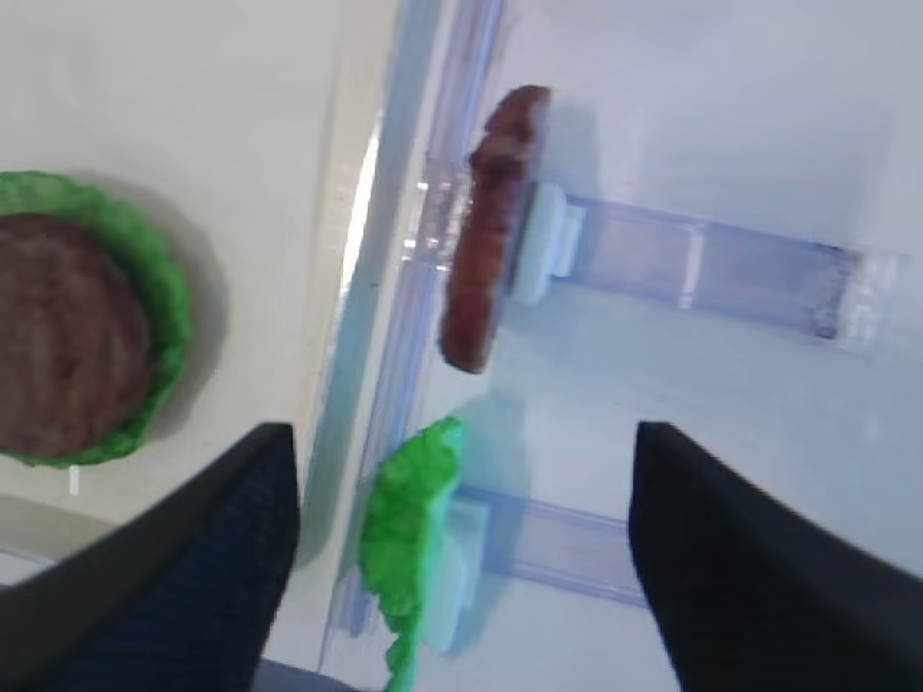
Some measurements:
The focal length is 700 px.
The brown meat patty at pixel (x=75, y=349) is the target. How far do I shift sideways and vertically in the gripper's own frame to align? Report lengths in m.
It's 0.137 m to the left and 0.033 m down.
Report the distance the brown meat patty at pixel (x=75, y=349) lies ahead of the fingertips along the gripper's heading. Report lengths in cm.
Roughly 12.6 cm.
